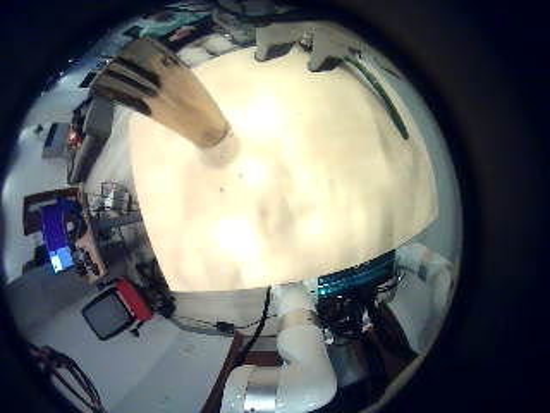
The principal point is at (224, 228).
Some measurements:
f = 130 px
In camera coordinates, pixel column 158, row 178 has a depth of 35.6 cm.
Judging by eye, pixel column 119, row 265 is 156.5 cm from the camera.
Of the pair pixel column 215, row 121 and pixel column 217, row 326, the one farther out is pixel column 217, row 326.
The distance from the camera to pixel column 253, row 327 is 126.9 cm.
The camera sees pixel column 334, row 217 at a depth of 23.7 cm.
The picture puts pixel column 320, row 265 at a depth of 26.7 cm.
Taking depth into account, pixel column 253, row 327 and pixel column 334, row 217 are 158.0 cm apart.
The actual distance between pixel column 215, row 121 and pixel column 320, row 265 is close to 40.3 cm.
